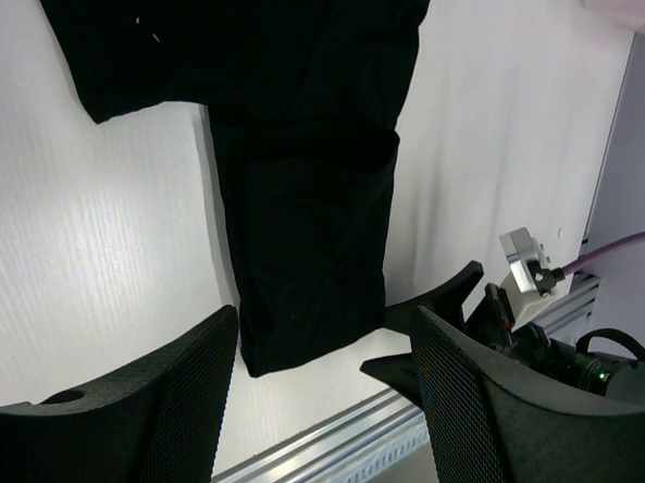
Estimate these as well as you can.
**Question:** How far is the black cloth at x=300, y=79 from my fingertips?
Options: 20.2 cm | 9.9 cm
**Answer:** 20.2 cm

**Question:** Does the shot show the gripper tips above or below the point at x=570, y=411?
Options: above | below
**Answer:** above

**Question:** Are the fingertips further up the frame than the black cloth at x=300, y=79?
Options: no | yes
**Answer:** no

